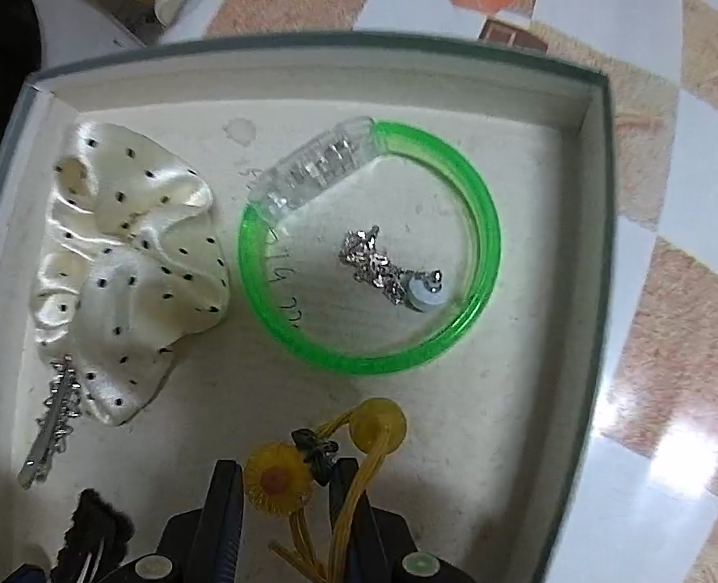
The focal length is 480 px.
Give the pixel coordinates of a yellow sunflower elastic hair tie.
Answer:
[343,487]

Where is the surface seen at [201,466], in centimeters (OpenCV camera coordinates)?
(-5.1, 5.7, 14.4)

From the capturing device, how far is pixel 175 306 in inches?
4.90

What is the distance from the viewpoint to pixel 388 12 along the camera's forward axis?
0.165 m

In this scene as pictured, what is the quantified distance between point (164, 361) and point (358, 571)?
94 millimetres

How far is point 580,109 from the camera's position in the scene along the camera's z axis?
0.129m

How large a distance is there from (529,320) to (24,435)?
0.658 feet

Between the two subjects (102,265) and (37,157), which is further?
(37,157)

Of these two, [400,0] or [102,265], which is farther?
[400,0]

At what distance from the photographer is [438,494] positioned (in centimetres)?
13.1

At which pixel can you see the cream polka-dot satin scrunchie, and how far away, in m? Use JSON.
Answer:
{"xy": [124, 268], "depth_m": 0.119}

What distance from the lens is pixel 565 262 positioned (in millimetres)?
137

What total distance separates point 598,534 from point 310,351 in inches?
4.23

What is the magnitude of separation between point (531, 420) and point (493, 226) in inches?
2.20

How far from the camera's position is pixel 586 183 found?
131 millimetres

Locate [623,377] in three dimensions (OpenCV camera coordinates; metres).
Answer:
(0.083, 0.023, 0.131)

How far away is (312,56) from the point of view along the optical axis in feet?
0.447

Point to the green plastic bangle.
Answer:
(476, 213)

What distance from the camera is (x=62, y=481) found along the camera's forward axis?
15.4 centimetres
